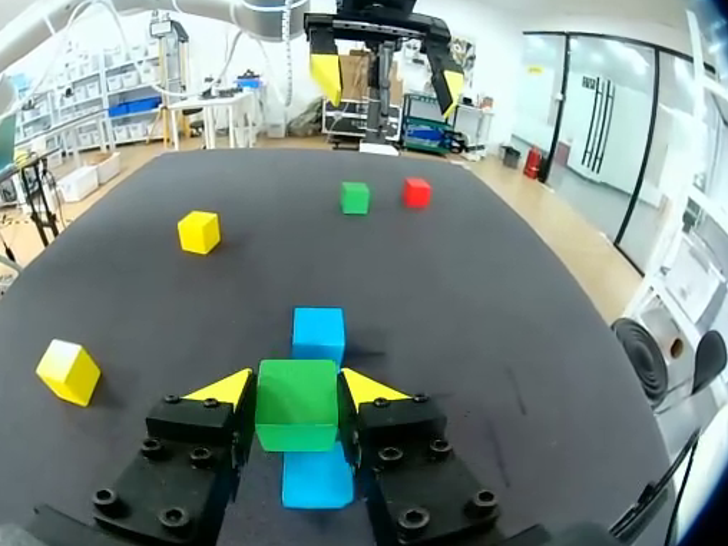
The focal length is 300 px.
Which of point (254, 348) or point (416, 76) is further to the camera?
point (416, 76)

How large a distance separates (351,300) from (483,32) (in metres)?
5.012

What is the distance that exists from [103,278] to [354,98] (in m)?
3.729

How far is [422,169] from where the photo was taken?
0.549 metres

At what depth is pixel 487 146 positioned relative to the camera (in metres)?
4.217

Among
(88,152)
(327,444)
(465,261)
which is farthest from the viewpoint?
(88,152)

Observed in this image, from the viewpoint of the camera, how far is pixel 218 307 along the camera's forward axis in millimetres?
212

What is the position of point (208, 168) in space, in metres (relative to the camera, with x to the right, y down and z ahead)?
(-0.259, -0.180, 0.444)

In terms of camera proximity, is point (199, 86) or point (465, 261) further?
point (199, 86)

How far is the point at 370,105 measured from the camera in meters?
2.245

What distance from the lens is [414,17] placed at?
20.5cm

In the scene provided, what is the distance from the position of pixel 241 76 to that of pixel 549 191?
4145 millimetres

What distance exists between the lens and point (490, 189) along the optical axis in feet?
1.727

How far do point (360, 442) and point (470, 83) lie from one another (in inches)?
193.98

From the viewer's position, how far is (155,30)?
2.152m

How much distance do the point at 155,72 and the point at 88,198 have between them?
7.228ft

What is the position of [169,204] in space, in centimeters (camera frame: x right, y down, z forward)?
(-25.3, -9.2, 33.3)

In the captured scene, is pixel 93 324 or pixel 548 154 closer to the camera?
pixel 93 324

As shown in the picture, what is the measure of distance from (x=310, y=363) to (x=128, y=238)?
29.4 cm

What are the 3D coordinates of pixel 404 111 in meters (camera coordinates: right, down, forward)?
(0.617, -2.105, 3.577)

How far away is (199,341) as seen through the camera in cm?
18.3

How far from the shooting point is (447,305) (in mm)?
254

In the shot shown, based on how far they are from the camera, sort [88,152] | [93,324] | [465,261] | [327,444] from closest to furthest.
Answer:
[327,444], [93,324], [465,261], [88,152]
